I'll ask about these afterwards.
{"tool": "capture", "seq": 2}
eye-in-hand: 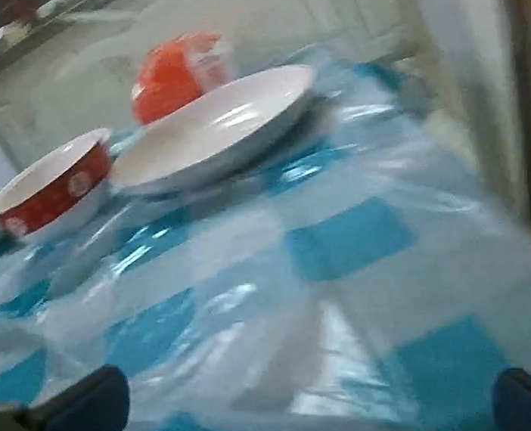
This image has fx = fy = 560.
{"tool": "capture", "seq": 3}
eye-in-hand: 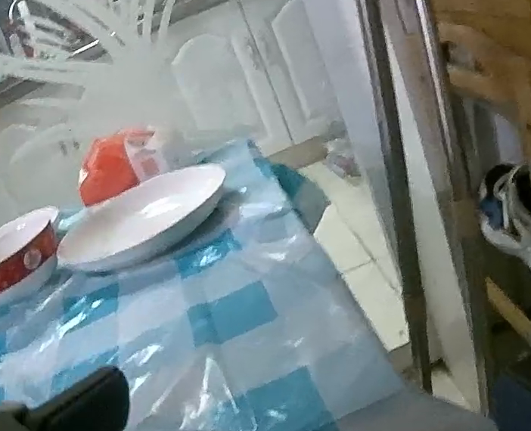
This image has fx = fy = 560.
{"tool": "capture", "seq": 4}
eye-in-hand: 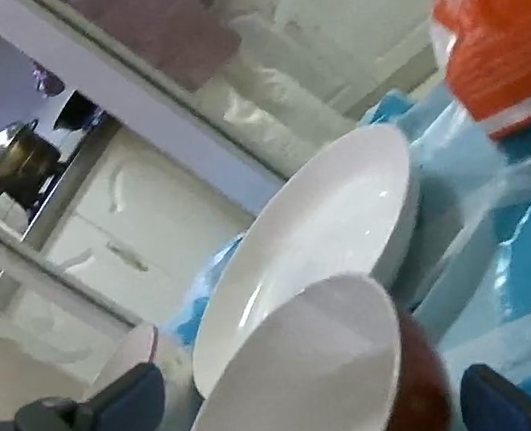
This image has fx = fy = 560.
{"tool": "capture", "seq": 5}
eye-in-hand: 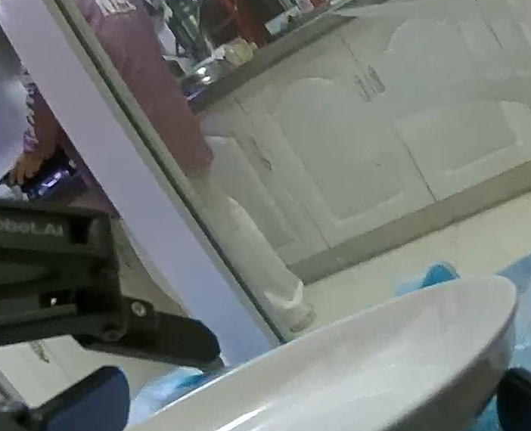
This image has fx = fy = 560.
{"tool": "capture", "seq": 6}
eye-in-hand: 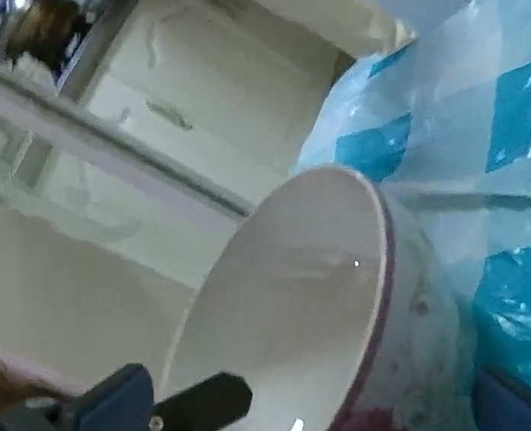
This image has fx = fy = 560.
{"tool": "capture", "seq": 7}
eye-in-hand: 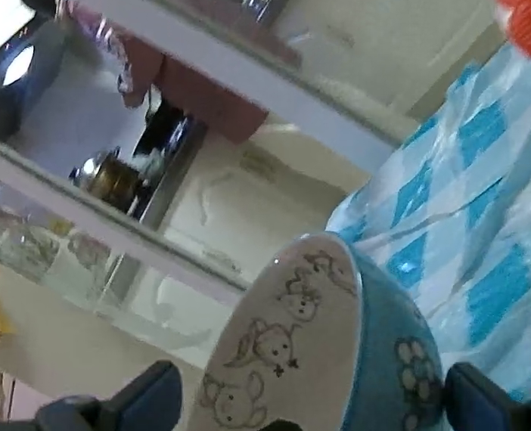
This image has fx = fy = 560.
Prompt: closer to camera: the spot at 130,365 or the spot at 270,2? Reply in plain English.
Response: The spot at 270,2, by the look of it.

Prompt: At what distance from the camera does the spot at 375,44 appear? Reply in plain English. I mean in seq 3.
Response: Maybe 39.4 cm.

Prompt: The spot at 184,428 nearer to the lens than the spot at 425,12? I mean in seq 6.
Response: Yep.

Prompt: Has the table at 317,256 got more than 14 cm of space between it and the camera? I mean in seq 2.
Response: Yep.

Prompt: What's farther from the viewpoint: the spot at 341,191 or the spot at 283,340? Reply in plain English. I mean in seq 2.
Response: My answer is the spot at 341,191.

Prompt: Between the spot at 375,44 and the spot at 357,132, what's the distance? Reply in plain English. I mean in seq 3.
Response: It's about 40.1 cm.

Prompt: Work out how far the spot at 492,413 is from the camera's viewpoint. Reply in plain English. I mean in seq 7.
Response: 9.9 cm or so.

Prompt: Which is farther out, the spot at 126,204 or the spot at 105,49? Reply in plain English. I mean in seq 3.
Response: The spot at 105,49 lies farther out.

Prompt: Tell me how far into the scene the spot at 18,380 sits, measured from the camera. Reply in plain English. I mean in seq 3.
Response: 36.1 cm.

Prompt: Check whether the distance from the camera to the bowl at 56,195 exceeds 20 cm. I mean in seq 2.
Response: Yep.

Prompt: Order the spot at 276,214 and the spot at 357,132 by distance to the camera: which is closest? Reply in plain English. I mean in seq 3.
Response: That's the spot at 276,214.

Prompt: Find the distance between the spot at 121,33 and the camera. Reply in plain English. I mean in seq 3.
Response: About 71.2 cm.

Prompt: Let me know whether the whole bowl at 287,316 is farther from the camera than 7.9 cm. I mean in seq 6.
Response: Yep.

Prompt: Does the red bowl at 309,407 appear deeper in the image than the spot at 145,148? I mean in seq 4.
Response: Nope.

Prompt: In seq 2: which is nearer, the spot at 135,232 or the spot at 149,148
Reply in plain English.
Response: The spot at 135,232, I think.

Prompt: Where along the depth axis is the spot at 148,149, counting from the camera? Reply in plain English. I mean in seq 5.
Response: The camera is 37.0 cm from the spot at 148,149.

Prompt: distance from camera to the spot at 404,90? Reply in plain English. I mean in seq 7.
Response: Roughly 58.1 cm from the viewpoint.

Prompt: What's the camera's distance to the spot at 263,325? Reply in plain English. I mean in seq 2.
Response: Depth: 22.9 cm.

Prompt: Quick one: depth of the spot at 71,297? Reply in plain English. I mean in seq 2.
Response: I'd estimate 34.0 cm.

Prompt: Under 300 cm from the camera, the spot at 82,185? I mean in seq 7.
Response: Yep.

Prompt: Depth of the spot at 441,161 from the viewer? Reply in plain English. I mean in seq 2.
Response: Its depth is about 27.0 cm.

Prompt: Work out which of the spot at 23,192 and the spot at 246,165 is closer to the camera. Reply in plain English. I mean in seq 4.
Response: The spot at 246,165 is closest.

